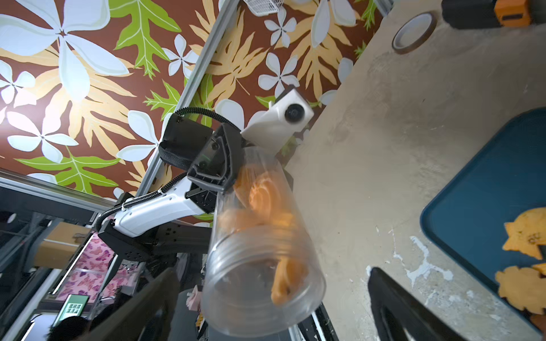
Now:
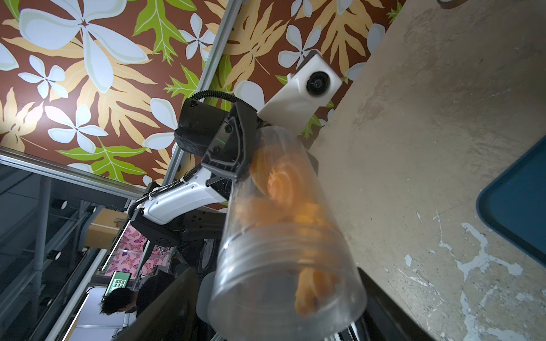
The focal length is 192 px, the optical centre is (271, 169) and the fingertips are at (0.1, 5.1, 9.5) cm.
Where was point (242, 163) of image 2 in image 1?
[229, 178]
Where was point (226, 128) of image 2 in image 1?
[213, 145]
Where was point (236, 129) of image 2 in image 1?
[223, 147]
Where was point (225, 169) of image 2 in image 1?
[211, 183]
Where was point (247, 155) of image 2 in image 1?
[234, 171]
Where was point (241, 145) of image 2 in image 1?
[228, 162]
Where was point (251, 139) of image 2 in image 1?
[236, 157]
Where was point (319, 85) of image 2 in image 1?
[295, 114]
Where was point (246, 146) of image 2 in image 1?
[232, 163]
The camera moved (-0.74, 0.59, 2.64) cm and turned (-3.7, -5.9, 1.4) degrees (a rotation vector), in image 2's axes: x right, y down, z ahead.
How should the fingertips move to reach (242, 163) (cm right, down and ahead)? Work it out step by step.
Same point in image 1: (229, 178)
Lens distortion: small
Corrected for the turn = (229, 178) rotated by (3.7, 5.9, -1.4) degrees = (249, 166)
Shift in x = 249 - 242 = 7 px, too small to triangulate
Depth by eye: about 12.9 cm
Right of the camera = (x - centre x) * depth / focal length = (242 - 271) * 12.9 / 192 = -1.9 cm
Down from the camera = (y - centre y) * depth / focal length = (163 - 169) * 12.9 / 192 = -0.4 cm
Offset = (right, down, depth) - fingertips = (-1.9, -0.4, 12.9) - (0.1, 5.1, 9.5) = (-2.0, -5.5, 3.4) cm
Between the fingers? no
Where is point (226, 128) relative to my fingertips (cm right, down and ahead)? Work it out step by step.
Same point in image 1: (213, 145)
Lens distortion: small, but non-square pixels can throw off triangulation
Depth by eye: about 17.3 cm
Right of the camera: about -4.1 cm
Down from the camera: about -3.5 cm
Offset = (right, down, depth) - fingertips = (-4.1, -3.5, 17.3) - (0.1, 5.1, 9.5) = (-4.2, -8.6, 7.8) cm
Between the fingers? no
